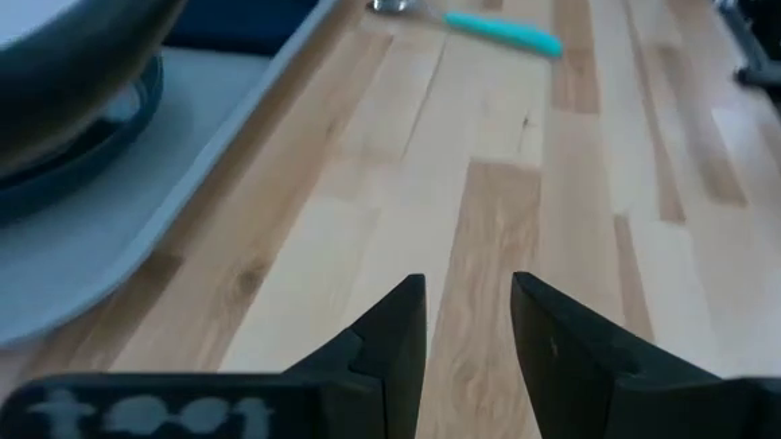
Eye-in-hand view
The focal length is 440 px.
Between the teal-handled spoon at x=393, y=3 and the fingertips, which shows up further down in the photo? The fingertips are further down in the photo.
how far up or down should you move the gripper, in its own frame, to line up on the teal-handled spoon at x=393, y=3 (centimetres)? Move 10.7 centimetres up.
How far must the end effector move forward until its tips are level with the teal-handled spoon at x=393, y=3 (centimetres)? Close to 36.7 centimetres.
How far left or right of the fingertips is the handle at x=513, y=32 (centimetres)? It comes to 5.8 centimetres to the right.
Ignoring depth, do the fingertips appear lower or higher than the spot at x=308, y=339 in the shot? In the shot, the fingertips appear higher than the spot at x=308, y=339.
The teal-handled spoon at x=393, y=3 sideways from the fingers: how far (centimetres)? Probably 5.0 centimetres to the left.
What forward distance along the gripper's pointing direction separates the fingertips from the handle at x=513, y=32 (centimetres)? Looks like 31.6 centimetres.
